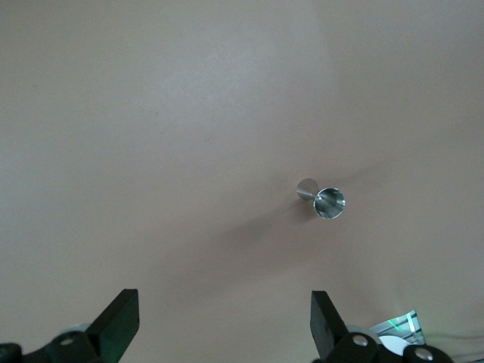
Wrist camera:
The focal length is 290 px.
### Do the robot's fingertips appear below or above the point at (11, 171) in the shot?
below

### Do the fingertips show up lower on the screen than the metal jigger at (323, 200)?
yes

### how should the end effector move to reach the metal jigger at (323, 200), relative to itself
right: 0.130 meters, up: 0.013 meters, forward: 0.288 meters

